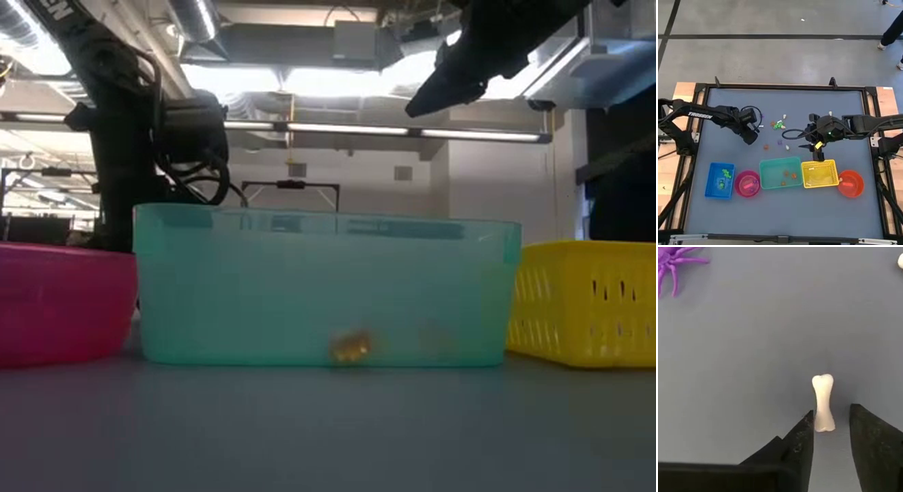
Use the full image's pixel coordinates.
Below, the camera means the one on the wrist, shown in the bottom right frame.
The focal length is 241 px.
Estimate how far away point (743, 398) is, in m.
0.111
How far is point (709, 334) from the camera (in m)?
0.107
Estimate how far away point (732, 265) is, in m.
0.103
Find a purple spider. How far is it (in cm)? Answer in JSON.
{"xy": [662, 257], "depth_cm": 10.0}
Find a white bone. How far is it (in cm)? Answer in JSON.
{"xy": [823, 402], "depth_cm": 10.6}
